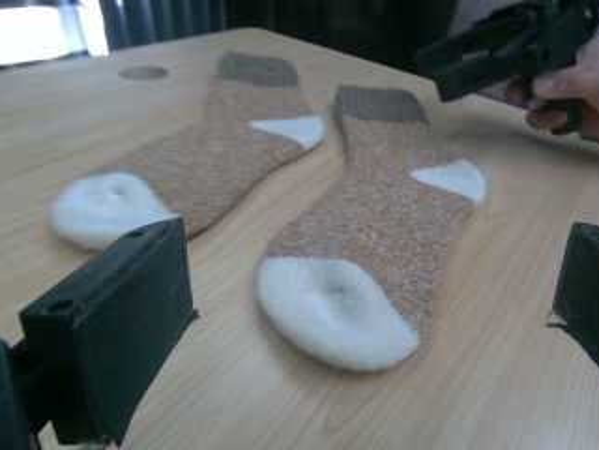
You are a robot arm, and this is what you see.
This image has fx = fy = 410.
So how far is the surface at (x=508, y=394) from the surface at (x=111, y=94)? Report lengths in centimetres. 41.3 centimetres.
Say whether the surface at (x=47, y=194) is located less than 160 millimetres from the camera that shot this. No.
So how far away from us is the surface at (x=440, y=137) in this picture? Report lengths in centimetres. 36.9 centimetres.
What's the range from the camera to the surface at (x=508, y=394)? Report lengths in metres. 0.170 metres.
